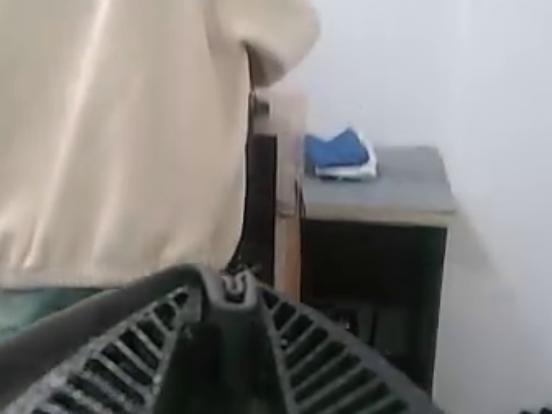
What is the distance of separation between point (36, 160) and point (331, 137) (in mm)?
912

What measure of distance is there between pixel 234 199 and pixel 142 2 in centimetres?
30.3

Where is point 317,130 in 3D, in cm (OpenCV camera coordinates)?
(10.0, -18.2, 177.0)

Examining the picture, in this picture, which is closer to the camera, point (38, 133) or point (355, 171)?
point (38, 133)

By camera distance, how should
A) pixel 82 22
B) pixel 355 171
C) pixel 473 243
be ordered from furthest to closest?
1. pixel 473 243
2. pixel 355 171
3. pixel 82 22

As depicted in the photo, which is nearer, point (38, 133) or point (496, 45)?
point (38, 133)

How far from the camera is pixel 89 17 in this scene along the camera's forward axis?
2.990 feet

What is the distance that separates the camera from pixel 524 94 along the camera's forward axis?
1.636 meters

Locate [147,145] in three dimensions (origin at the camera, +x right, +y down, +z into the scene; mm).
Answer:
(-166, -79, 957)

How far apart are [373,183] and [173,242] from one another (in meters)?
0.624

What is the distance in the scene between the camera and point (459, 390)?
1.885 m

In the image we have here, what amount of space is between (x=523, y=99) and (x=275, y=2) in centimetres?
85.8

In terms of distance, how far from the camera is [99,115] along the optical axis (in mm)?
936

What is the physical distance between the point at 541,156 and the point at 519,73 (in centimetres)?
19.4

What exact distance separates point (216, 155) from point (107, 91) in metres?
0.168

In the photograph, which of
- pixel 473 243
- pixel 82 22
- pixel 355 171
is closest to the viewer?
pixel 82 22

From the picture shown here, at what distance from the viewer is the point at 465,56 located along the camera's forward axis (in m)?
1.642

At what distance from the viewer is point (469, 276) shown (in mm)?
1798

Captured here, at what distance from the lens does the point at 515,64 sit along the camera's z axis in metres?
1.621

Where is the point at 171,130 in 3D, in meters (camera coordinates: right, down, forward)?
(-0.135, -0.099, 0.964)

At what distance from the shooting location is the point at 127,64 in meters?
0.923

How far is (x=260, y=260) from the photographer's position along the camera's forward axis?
123.2cm

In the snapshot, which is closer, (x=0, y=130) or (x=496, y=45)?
(x=0, y=130)
